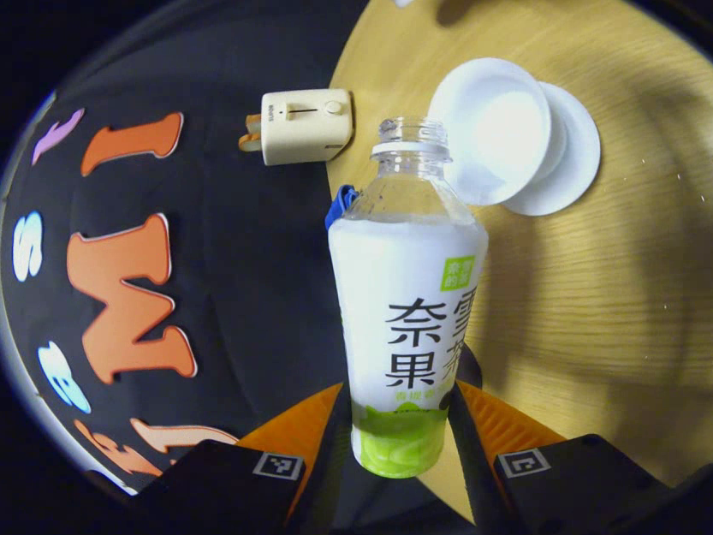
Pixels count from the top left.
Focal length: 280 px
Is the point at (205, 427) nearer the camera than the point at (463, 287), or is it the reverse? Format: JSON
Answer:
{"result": "point at (463, 287)"}
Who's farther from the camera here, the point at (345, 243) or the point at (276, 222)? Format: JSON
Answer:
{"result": "point at (276, 222)"}
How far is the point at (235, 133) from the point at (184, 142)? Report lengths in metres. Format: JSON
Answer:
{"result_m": 0.128}
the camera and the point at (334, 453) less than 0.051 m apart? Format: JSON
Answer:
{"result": false}
